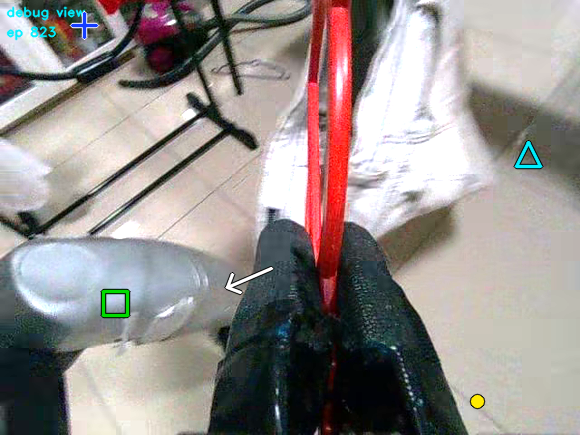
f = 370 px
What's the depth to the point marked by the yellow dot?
That's 698 millimeters.
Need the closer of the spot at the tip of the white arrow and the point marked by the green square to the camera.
Should be the point marked by the green square.
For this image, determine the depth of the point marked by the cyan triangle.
969 millimeters or so.
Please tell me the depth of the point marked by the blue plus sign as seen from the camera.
It's roughly 1385 millimeters from the lens.
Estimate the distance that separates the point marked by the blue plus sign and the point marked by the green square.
Around 1478 millimeters.
